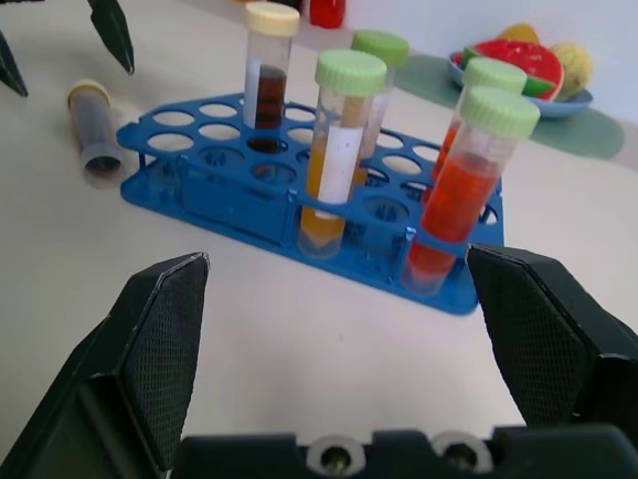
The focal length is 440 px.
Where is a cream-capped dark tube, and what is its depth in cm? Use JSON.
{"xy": [87, 98], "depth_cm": 33.1}
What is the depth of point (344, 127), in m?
0.223
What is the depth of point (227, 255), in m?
0.264
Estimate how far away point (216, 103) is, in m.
0.336
